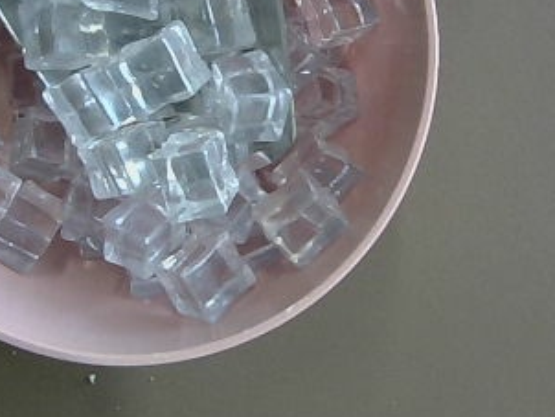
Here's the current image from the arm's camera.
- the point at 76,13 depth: 26.9 cm
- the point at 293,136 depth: 27.9 cm
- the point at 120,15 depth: 26.9 cm
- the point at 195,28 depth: 26.9 cm
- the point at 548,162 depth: 37.1 cm
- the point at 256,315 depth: 28.0 cm
